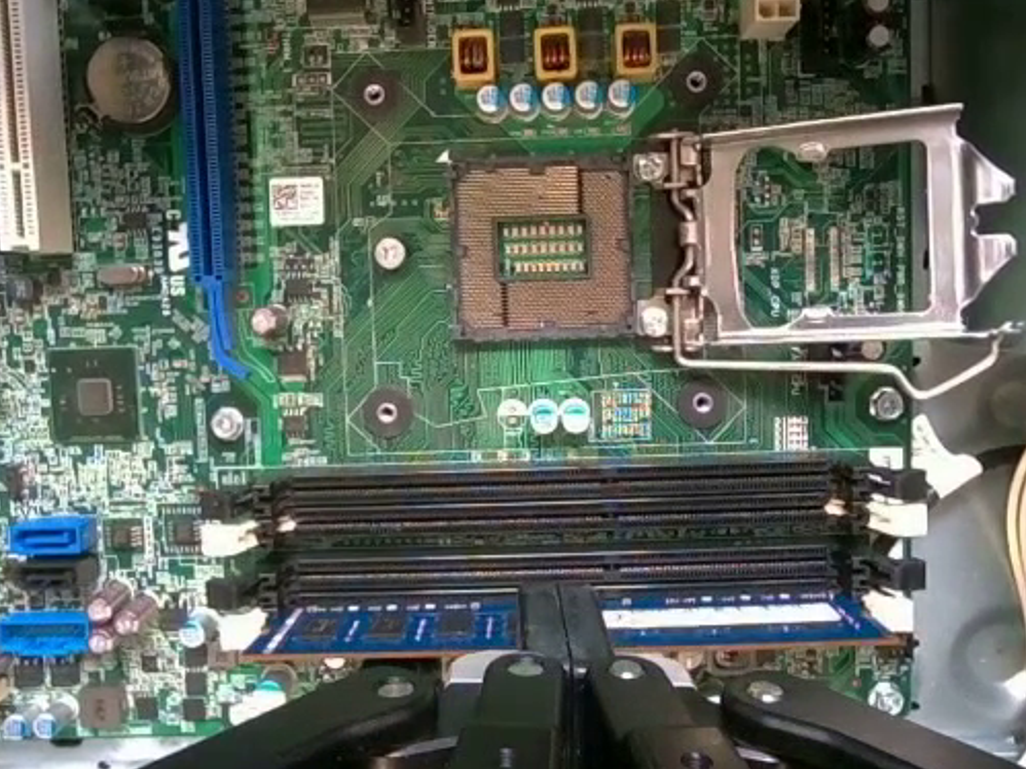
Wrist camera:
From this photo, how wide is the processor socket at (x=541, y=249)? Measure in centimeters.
Around 4.1 centimeters, I'd say.

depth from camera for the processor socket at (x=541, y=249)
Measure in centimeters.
It's 19.0 centimeters away.

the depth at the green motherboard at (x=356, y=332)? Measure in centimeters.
Around 19.4 centimeters.

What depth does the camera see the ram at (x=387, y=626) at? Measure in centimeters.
18.1 centimeters or so.

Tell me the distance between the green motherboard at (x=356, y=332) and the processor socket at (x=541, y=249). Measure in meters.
~0.048 meters

